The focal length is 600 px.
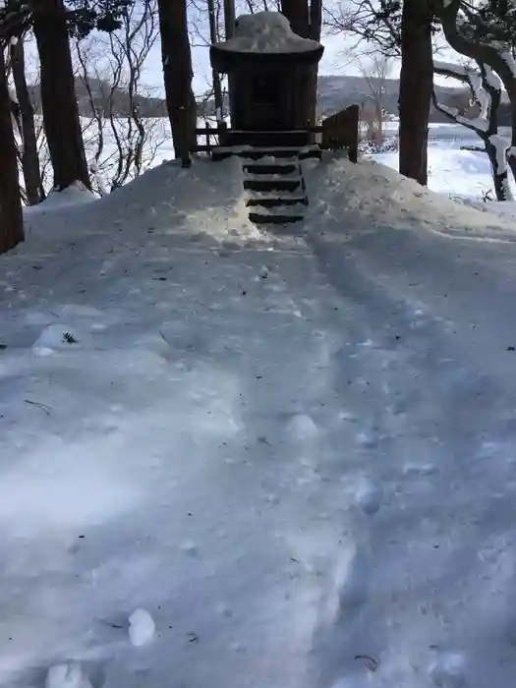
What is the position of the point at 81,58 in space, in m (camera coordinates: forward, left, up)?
(27.70, 8.22, 13.27)

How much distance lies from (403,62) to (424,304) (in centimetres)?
966

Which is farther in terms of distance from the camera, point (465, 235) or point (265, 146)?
point (265, 146)

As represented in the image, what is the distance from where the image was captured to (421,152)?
14.4 m

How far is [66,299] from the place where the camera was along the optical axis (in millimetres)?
6398

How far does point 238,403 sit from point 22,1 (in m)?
10.9

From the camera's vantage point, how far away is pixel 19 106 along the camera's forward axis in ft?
64.2

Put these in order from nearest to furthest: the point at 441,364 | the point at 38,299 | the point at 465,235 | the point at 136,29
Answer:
the point at 441,364 < the point at 38,299 < the point at 465,235 < the point at 136,29

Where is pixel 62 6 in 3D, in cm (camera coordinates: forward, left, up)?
(1382, 453, 783)

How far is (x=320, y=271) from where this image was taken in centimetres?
777

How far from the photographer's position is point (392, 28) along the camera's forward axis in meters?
17.2

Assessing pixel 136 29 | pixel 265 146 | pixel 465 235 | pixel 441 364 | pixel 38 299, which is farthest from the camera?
pixel 136 29

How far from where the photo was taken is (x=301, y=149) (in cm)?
1288

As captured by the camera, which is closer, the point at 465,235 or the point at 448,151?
the point at 465,235

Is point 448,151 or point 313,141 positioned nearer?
point 313,141

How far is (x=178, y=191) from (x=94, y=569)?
31.1 ft

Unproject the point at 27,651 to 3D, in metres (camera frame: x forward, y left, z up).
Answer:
(2.24, 0.87, -1.16)

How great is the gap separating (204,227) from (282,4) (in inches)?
454

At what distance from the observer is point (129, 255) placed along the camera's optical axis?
8188 mm

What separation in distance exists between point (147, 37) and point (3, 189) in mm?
22365

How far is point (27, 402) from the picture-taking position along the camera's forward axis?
12.1 ft

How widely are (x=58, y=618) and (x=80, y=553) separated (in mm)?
364

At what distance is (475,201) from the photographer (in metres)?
14.2
